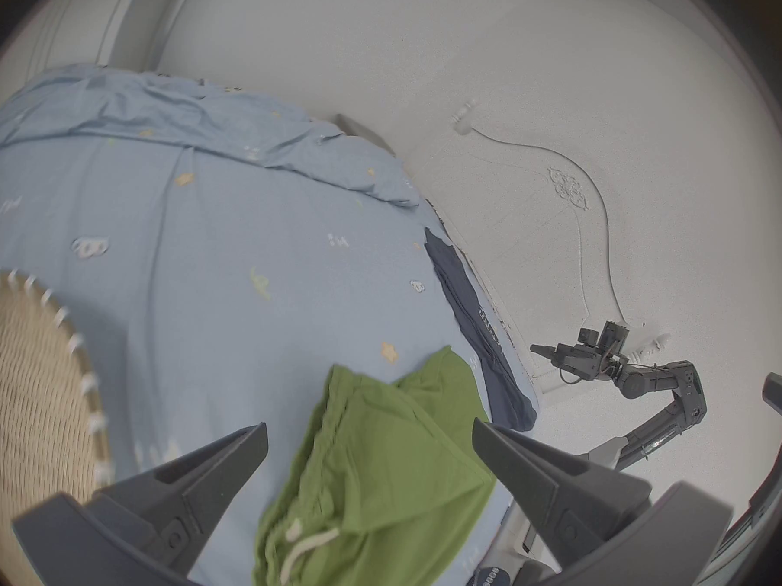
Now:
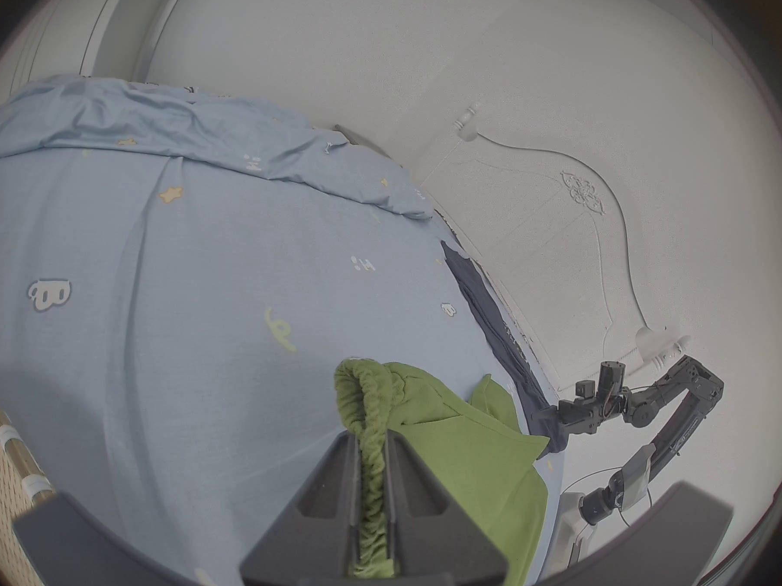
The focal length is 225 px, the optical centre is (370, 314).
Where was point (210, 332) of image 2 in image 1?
[211, 279]
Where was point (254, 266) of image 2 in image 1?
[247, 236]
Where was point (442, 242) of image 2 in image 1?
[426, 229]
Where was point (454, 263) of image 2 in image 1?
[433, 248]
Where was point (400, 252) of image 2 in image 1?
[378, 234]
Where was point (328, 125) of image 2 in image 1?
[328, 116]
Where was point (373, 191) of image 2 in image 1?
[359, 179]
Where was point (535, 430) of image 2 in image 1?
[497, 405]
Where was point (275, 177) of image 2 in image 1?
[270, 166]
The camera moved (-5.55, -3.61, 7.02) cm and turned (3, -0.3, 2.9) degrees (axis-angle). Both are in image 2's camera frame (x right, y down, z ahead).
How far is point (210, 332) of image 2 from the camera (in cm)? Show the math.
Same point in image 1: (211, 279)
Lens distortion: too large to triangulate
Depth by eye ≈ 17.1 cm
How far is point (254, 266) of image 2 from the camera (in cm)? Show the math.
Same point in image 1: (247, 236)
Lens distortion: too large to triangulate
Depth by eye ≈ 23.9 cm
